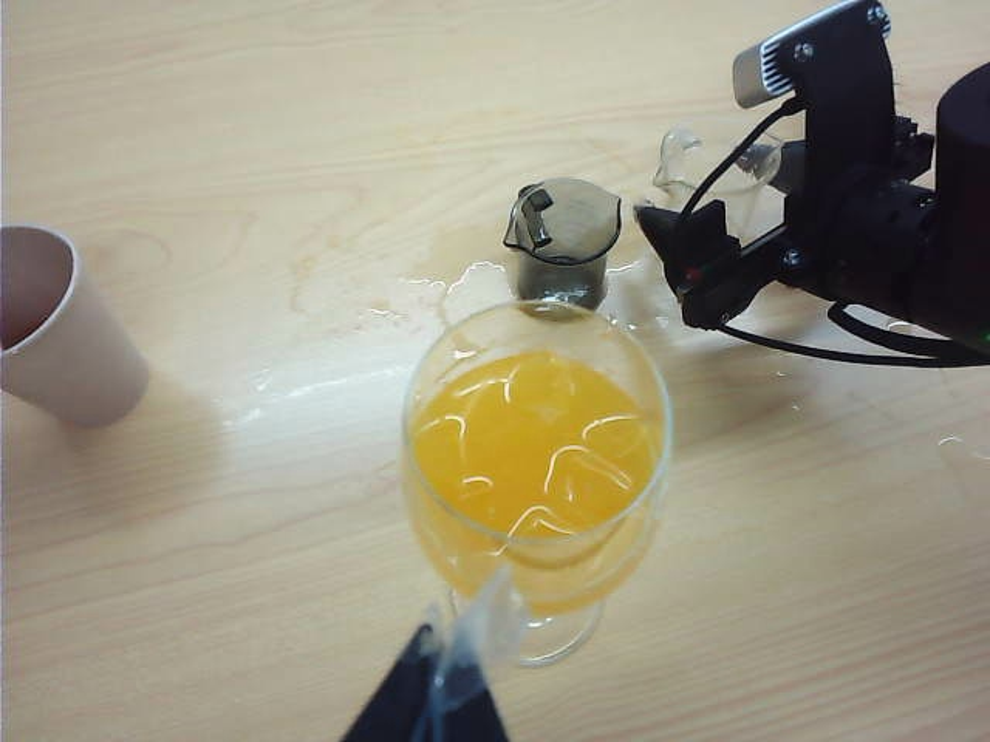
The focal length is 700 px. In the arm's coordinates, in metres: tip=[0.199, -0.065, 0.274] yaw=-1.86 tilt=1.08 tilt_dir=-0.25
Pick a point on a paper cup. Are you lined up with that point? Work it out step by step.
Paper cup: at (64, 325)
Where the gripper would land if it went straight down: below the picture
Error right in the picture ≈ -0.202 m
Error up in the picture ≈ 0.165 m
Picture right, in the arm's axes = (cos(yaw), sin(yaw)) = (cos(-1.86), sin(-1.86)) = (-0.285, -0.958)
Picture up, in the arm's axes = (-sin(yaw), cos(yaw)) = (0.958, -0.285)
Move = error right × picture right + error up × picture up = -0.202 × (-0.285, -0.958) + 0.165 × (0.958, -0.285) = (0.216, 0.146) m
Goal = tip + move = (0.199, -0.065) + (0.216, 0.146) = (0.415, 0.081) m
Length of the move = √(0.216² + 0.146²) = 0.261 m
Lined up (within 0.02 m)? 0.261 ≥ 0.02, so no
